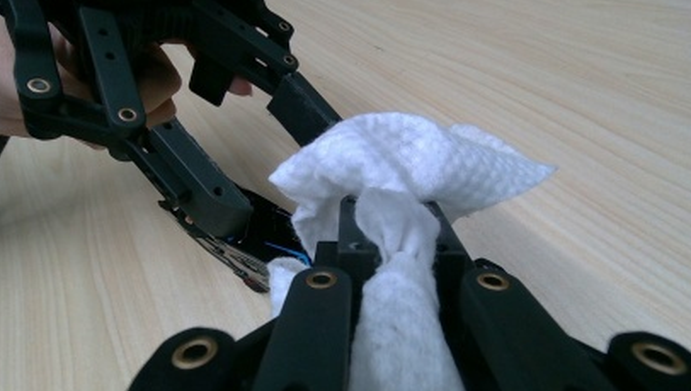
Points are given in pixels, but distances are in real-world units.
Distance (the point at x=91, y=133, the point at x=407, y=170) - 0.099 meters
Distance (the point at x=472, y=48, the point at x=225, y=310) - 0.259 meters
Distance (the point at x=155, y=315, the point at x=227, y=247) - 0.076 meters
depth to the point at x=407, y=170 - 0.098 meters
